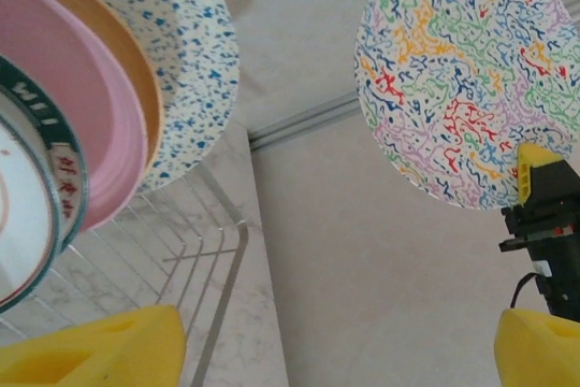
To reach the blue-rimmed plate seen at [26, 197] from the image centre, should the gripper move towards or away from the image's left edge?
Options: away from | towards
towards
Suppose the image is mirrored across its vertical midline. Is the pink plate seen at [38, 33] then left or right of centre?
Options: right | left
right
